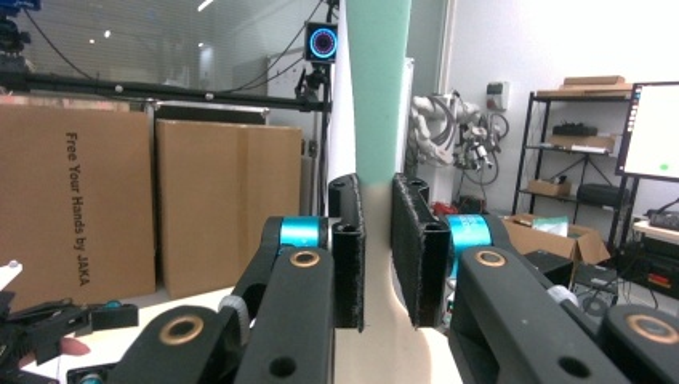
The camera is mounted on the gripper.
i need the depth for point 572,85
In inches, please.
103.0 inches
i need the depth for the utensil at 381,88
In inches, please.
3.4 inches
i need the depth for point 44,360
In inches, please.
12.0 inches
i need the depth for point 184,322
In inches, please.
2.2 inches
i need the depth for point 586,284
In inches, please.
56.0 inches
